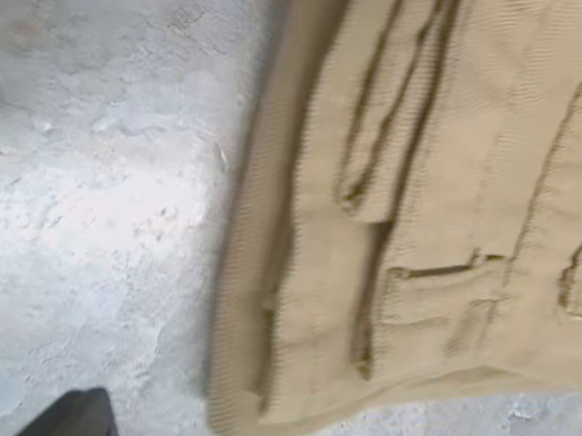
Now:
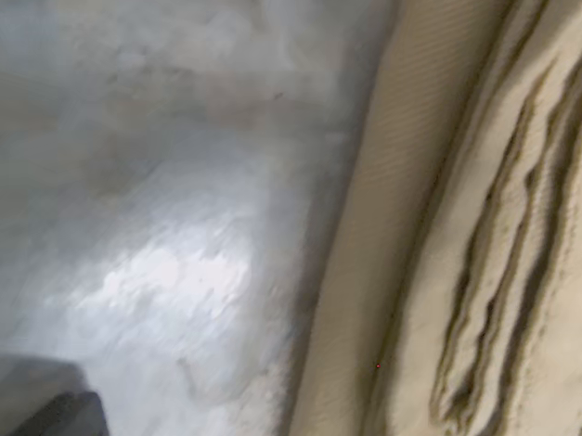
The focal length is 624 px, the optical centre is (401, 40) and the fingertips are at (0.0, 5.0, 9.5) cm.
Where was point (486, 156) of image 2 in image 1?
[373, 2]
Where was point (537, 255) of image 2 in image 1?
[426, 93]
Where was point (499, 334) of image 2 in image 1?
[391, 146]
